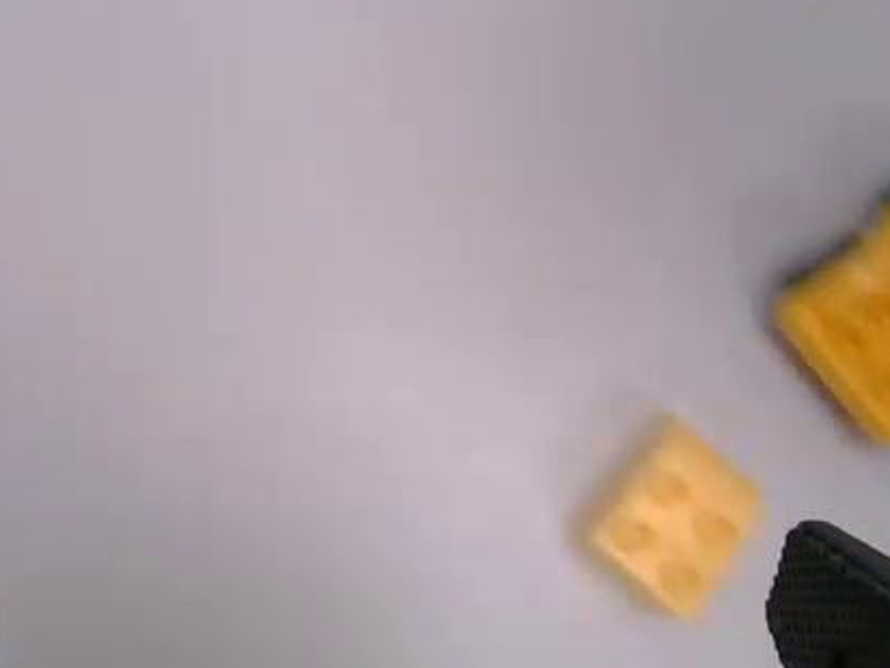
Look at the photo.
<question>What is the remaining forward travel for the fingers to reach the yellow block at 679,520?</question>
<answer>3.9 in</answer>
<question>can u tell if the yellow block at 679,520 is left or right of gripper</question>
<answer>Right</answer>
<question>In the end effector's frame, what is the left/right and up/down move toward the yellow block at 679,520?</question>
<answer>Right 3.2 in; down 3.3 in</answer>
